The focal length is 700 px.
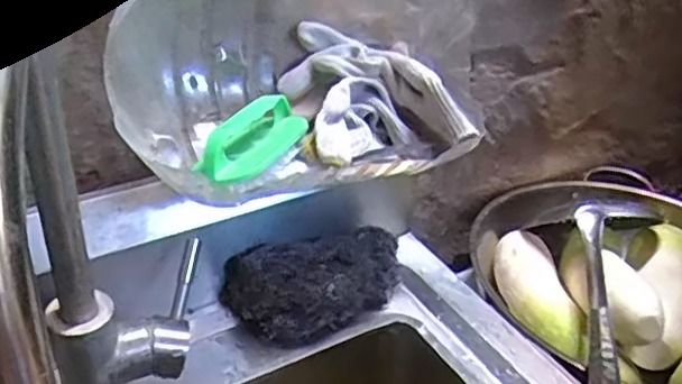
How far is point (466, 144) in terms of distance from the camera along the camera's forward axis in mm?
573

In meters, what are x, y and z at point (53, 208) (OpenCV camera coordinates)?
(-0.175, 0.010, 0.426)

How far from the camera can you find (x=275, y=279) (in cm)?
60.3

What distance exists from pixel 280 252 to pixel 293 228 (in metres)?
0.050

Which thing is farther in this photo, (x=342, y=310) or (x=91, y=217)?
(x=342, y=310)

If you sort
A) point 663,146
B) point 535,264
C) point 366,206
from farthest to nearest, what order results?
1. point 663,146
2. point 535,264
3. point 366,206

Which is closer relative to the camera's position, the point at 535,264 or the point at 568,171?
the point at 535,264

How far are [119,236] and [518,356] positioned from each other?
34.8 centimetres

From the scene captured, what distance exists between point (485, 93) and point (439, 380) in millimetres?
328

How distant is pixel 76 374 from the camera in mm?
503

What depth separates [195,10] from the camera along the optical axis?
554 millimetres

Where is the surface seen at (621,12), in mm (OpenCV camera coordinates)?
(333, -212, 833)

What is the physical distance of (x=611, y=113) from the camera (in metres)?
0.932

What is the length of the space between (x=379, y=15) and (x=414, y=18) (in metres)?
0.041

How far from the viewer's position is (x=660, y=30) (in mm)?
889

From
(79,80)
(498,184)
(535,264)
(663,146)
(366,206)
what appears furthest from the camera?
(663,146)

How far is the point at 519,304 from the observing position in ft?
2.438

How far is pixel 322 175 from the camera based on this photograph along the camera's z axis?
1.638ft

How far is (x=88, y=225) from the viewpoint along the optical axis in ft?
1.792

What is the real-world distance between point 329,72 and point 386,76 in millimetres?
50

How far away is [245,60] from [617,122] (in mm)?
584

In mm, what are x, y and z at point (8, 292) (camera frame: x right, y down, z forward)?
(-93, 28, 196)

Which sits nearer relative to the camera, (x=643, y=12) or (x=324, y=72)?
(x=324, y=72)
